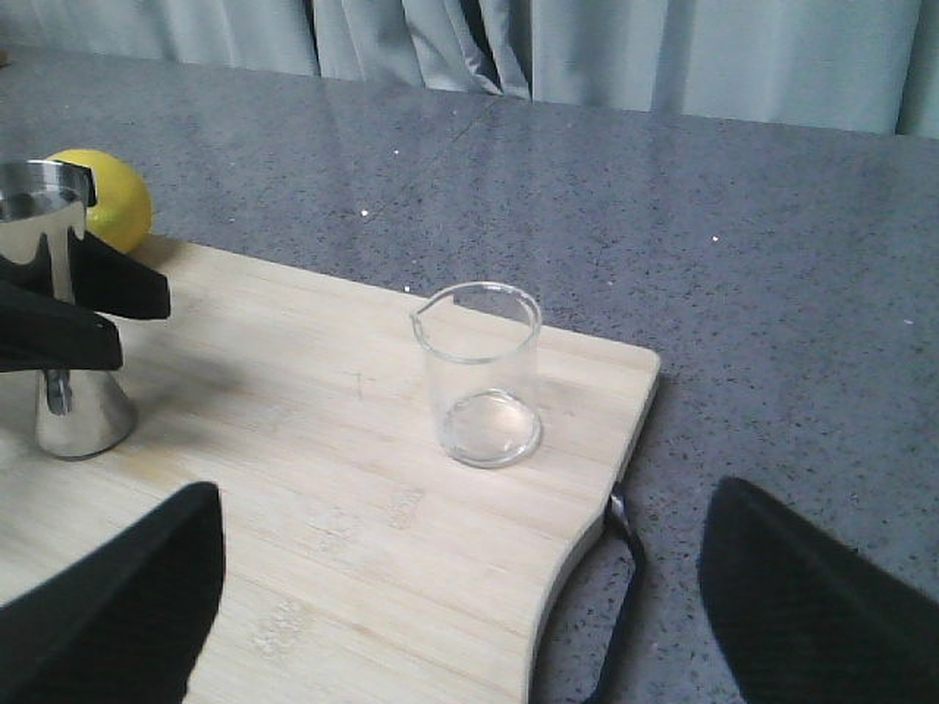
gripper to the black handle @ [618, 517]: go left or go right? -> right
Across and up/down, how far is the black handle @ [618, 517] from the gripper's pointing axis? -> 5.7 centimeters to the right / 9.2 centimeters down
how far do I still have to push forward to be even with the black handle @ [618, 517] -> 13.6 centimeters
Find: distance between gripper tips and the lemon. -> 35.6 centimeters
